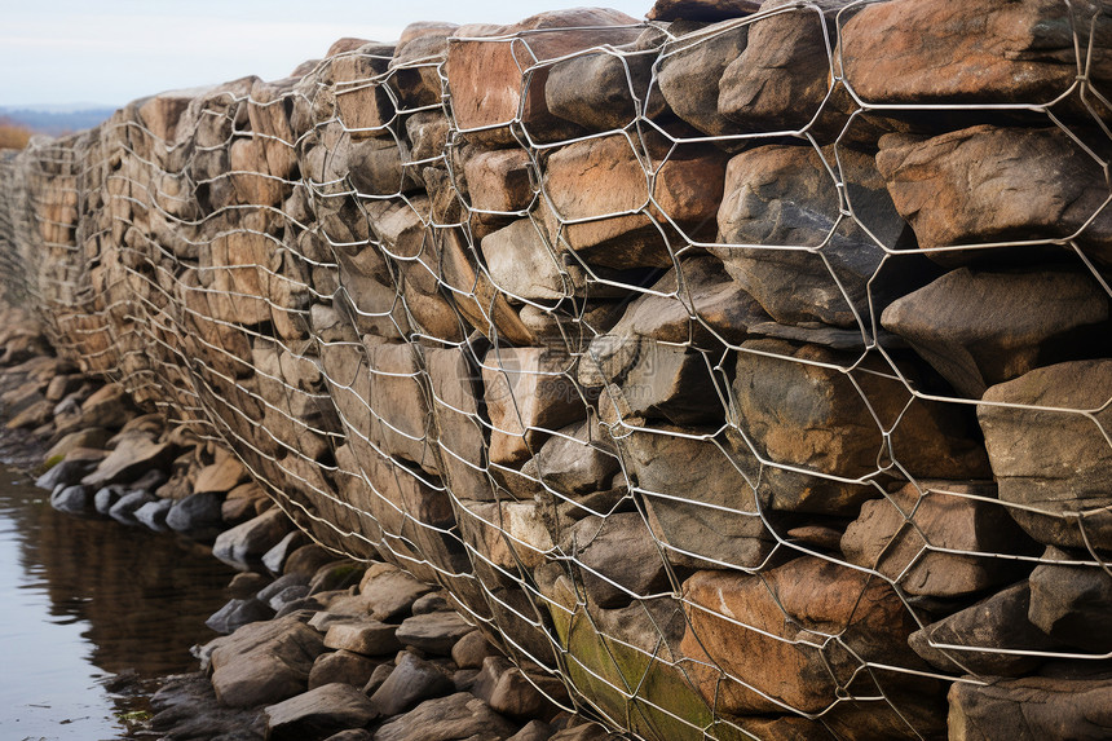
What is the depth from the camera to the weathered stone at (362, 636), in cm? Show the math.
Opposite edges: (325, 635), (401, 644)
Real size across the line of sight ≈ 25.8 cm
Size in pixels = √((401 − 325)² + (644 − 635)²) = 77 px
Focal length ≈ 970 px
Depth = focal length × real size ÷ size in pixels = 970 × 25.8 ÷ 77 = 325.0 cm
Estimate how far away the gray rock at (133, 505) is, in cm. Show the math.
Opposite edges: (144, 490), (119, 522)
Real size across the line of sight ≈ 23.1 cm
Size in pixels = √((144 − 119)² + (522 − 490)²) = 41 px
Depth = focal length × real size ÷ size in pixels = 970 × 23.1 ÷ 41 = 546.5 cm
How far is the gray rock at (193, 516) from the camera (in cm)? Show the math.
Opposite edges: (165, 518), (222, 518)
Real size across the line of sight ≈ 30.4 cm
Size in pixels = 222 − 165 = 57 px
Depth = focal length × real size ÷ size in pixels = 970 × 30.4 ÷ 57 = 517.3 cm
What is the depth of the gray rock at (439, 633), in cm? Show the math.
Opposite edges: (396, 629), (474, 629)
Real size across the line of sight ≈ 25.5 cm
Size in pixels = 474 − 396 = 78 px
Depth = focal length × real size ÷ size in pixels = 970 × 25.5 ÷ 78 = 317.1 cm
